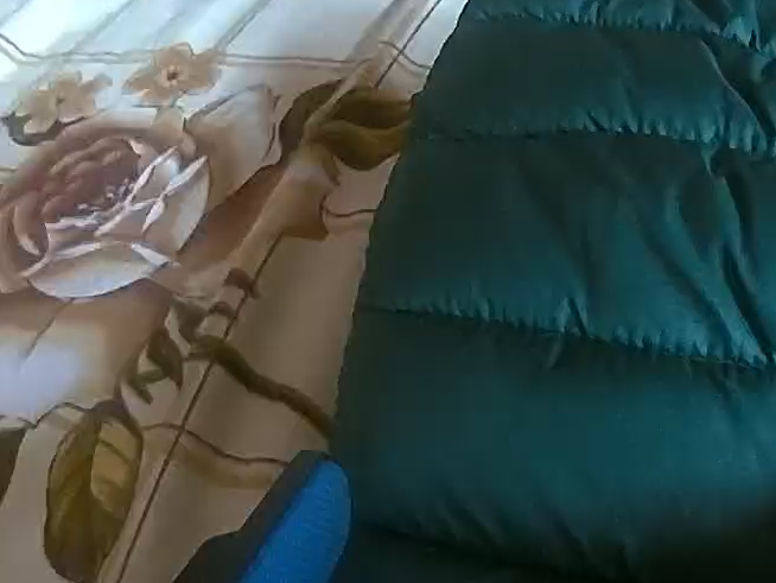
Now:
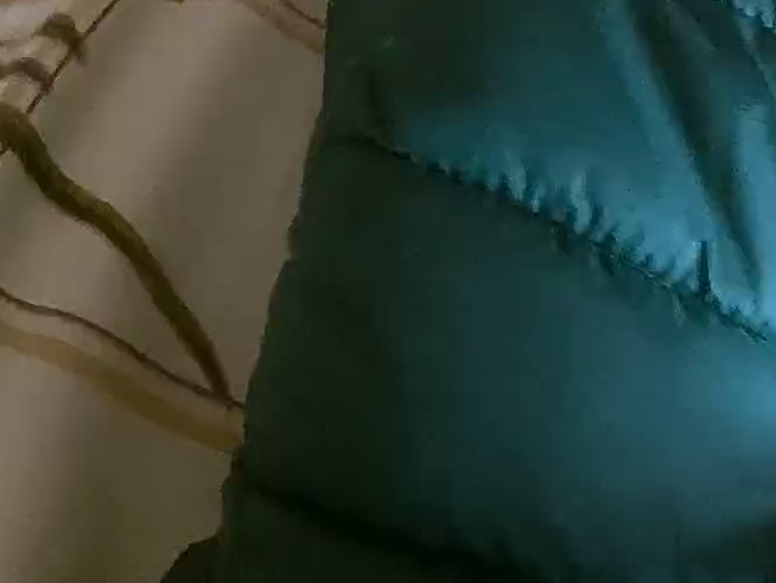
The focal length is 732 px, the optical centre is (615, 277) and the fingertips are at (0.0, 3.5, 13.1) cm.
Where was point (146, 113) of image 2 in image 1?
[310, 321]
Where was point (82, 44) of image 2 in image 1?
[254, 285]
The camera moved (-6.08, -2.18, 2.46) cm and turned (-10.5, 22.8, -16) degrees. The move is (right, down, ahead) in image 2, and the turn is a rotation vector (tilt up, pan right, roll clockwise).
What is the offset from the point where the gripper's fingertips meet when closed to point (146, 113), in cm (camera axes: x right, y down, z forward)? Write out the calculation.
Match in image 1: (310, 321)
Lens distortion: too large to triangulate
Estimated depth: about 12.7 cm
Right of the camera: about -9.7 cm
Down from the camera: about -3.4 cm
Offset = (right, down, depth) - fingertips = (-9.7, -3.4, 12.7) - (0.0, 3.5, 13.1) = (-9.7, -6.9, -0.4) cm
Between the fingers? no
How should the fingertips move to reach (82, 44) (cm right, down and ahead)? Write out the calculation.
Match in image 1: (254, 285)
Lens distortion: too large to triangulate
Estimated depth: about 12.2 cm
Right of the camera: about -11.6 cm
Down from the camera: about -5.0 cm
Offset = (right, down, depth) - fingertips = (-11.6, -5.0, 12.2) - (0.0, 3.5, 13.1) = (-11.6, -8.5, -0.9) cm
Between the fingers? no
